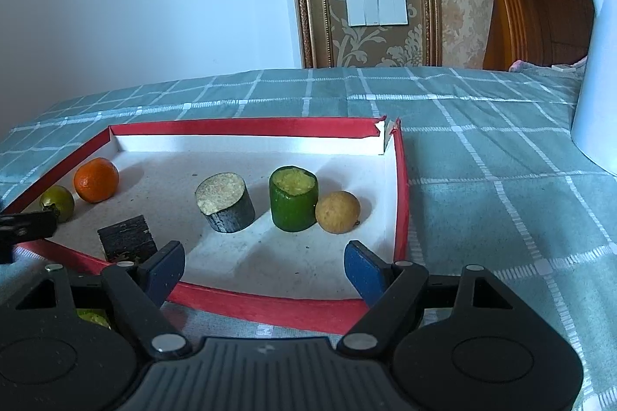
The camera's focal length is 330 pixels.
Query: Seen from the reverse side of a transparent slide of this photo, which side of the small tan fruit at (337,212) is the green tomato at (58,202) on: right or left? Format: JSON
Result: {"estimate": "right"}
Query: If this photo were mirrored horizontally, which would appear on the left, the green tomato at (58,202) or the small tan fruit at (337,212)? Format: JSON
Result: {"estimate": "the small tan fruit"}
